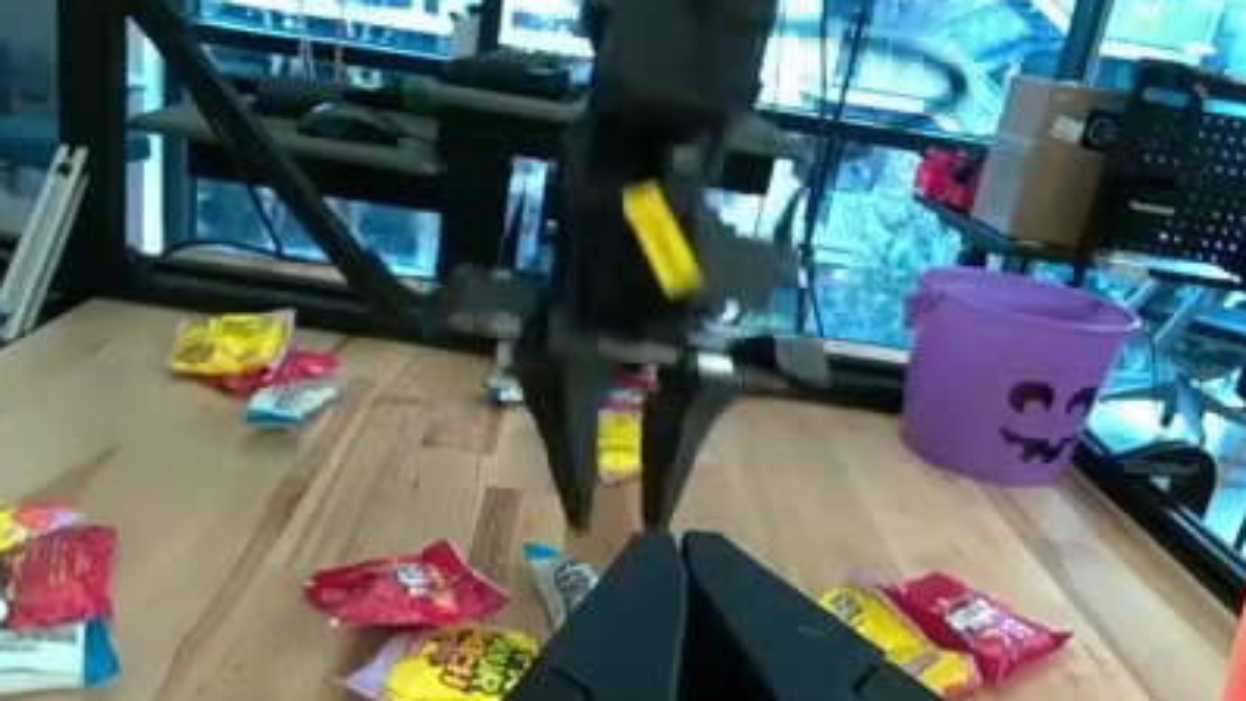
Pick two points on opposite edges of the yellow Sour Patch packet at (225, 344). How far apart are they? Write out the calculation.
Physical size ≈ 7.2 cm
Endpoints: (172, 348), (288, 341)
Size in pixels = √((288 - 172)² + (348 - 341)²) = 116 px
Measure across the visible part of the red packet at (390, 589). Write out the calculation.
Physical size ≈ 7.2 cm
Endpoints: (309, 600), (483, 578)
Size in pixels = √((483 - 309)² + (600 - 578)²) = 175 px
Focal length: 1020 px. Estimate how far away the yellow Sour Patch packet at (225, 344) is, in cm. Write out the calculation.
Depth = focal length · physical size / size in pixels = 1020 · 7.2 / 116 = 63.3 cm
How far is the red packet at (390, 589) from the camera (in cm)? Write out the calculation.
Depth = focal length · physical size / size in pixels = 1020 · 7.2 / 175 = 42.0 cm
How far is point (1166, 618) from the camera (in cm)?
52.5
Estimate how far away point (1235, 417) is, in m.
3.368
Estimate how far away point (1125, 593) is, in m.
0.545
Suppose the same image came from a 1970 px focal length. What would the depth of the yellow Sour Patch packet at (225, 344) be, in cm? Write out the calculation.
Depth = focal length · physical size / size in pixels = 1970 · 7.2 / 116 = 122.3 cm
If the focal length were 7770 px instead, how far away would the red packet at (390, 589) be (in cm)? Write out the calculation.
Depth = focal length · physical size / size in pixels = 7770 · 7.2 / 175 = 319.7 cm
